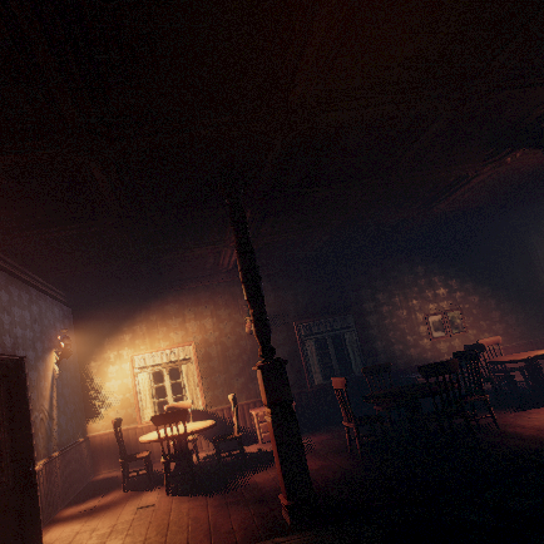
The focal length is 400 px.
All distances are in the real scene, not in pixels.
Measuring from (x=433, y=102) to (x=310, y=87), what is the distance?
1.56 meters

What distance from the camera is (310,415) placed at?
30.6 ft

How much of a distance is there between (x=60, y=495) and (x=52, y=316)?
10.7 feet

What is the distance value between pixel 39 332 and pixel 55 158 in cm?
415

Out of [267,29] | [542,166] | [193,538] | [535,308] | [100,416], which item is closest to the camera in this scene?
[267,29]

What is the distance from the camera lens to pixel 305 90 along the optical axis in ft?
12.3

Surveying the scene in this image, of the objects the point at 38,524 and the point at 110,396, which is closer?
the point at 38,524

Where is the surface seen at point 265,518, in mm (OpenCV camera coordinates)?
(-87, 2739, 4324)

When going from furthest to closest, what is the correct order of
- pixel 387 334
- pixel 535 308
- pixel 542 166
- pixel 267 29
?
pixel 535 308, pixel 387 334, pixel 542 166, pixel 267 29

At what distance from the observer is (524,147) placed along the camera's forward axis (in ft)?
21.1

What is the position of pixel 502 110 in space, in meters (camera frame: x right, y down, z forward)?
(2.63, -1.85, 5.12)

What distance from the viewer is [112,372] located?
8.72m

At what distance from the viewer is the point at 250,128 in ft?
13.4

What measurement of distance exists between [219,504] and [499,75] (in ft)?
18.9

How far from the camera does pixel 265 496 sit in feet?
16.4

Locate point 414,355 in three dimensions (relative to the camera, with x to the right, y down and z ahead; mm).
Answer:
(3437, 2082, 10228)

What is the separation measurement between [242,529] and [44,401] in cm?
414

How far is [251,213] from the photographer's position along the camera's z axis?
635 cm

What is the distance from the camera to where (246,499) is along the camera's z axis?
16.5 ft

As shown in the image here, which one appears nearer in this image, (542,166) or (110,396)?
(542,166)

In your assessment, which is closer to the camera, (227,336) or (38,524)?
(38,524)

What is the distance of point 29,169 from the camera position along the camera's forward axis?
12.4 ft

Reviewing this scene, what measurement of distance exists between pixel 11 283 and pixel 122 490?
3948 mm
